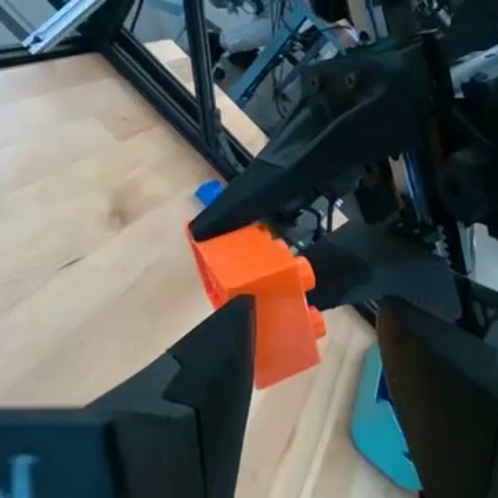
**Question:** to reach the orange block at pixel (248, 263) the gripper should move how much each direction in its frame
(Unit: m) Roughly is fine. Digits only. Positive means right and down and forward.
**Answer:** [-0.02, -0.01, 0.02]

